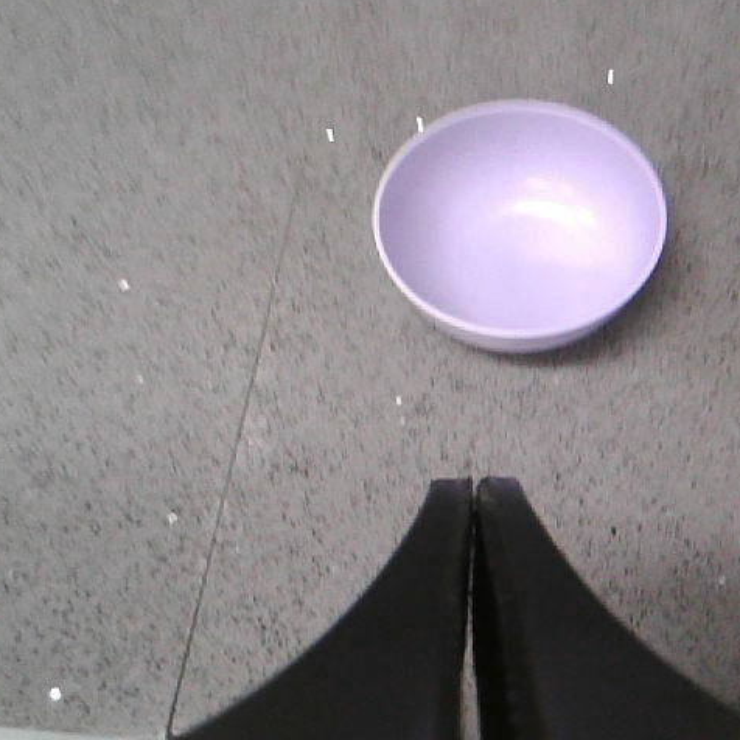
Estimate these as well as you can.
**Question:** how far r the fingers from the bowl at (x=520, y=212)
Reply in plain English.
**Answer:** The bowl at (x=520, y=212) sits 30.2 centimetres from the gripper's fingertips.

